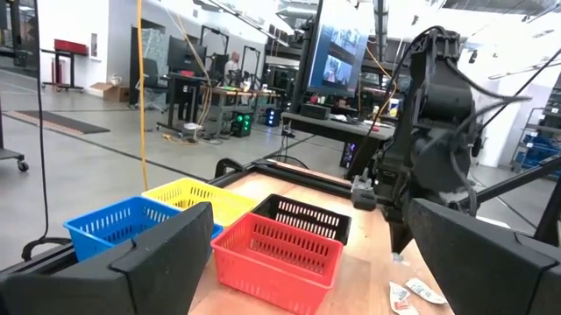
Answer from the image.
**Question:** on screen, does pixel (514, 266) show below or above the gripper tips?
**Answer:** below

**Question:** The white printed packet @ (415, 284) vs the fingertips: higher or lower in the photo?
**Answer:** lower

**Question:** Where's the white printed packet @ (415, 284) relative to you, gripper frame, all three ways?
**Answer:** right 19.2 cm, down 27.1 cm and forward 24.4 cm

